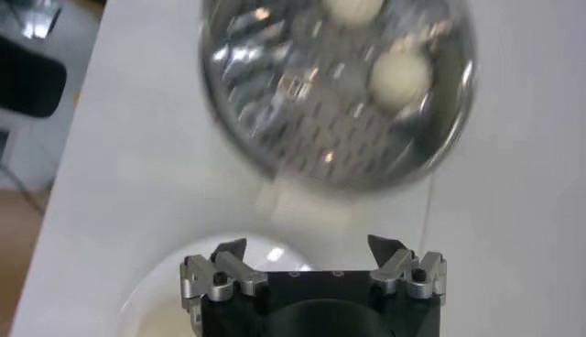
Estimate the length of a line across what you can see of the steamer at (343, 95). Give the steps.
True size ~ 28.9 cm
Endpoints: (209, 95), (472, 95)
Size in the image = 472 - 209 = 263 px
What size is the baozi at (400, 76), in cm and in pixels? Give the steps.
True size ~ 7.5 cm
Endpoints: (371, 92), (428, 63)
Size in the image = sqrt((428 - 371)**2 + (92 - 63)**2) = 64 px
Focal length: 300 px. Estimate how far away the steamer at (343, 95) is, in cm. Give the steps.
Distance from the camera = focal length * true size / size in the image = 300 * 28.9 / 263 = 33.0 cm
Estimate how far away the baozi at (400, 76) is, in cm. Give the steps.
Distance from the camera = focal length * true size / size in the image = 300 * 7.5 / 64 = 35.2 cm
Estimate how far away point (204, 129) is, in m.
0.452
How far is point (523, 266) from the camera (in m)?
0.605
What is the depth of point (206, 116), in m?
0.454
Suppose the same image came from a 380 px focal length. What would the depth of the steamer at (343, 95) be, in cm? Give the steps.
Distance from the camera = focal length * true size / size in the image = 380 * 28.9 / 263 = 41.8 cm
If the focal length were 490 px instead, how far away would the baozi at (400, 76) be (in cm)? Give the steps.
Distance from the camera = focal length * true size / size in the image = 490 * 7.5 / 64 = 57.4 cm
